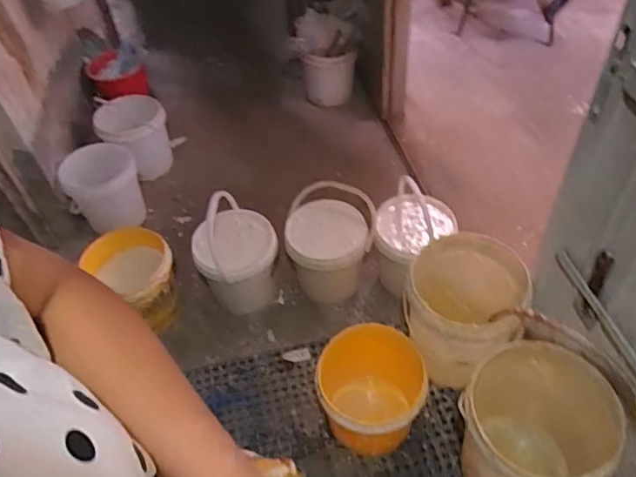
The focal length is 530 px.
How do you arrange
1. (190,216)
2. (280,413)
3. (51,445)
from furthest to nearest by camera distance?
(190,216) → (280,413) → (51,445)

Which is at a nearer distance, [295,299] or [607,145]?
[607,145]

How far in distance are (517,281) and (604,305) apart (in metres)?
0.38

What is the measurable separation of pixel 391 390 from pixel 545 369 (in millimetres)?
438

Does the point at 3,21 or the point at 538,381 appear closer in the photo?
the point at 538,381

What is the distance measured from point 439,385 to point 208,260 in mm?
817

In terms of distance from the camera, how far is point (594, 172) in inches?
43.53

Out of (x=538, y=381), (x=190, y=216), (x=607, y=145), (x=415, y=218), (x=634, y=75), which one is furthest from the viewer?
(x=190, y=216)

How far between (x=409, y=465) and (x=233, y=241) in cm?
85.5

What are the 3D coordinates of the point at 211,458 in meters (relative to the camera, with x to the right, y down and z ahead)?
(-0.068, 0.141, 0.346)

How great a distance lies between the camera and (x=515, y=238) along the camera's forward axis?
2415mm

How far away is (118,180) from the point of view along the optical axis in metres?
2.13

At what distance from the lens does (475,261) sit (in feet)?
5.09

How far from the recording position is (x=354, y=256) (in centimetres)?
169.2

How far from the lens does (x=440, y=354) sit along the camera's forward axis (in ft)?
4.57

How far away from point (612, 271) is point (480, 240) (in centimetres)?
48.9

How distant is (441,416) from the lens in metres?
1.52

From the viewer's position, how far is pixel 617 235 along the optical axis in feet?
3.53

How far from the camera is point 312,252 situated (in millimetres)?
1686

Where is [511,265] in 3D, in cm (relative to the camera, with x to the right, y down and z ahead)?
(55.6, 7.9, 152.7)

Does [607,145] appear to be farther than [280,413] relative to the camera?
No

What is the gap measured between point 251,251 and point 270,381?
16.08 inches

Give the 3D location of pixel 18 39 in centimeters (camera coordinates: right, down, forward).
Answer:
(-105.5, -70.1, 191.1)
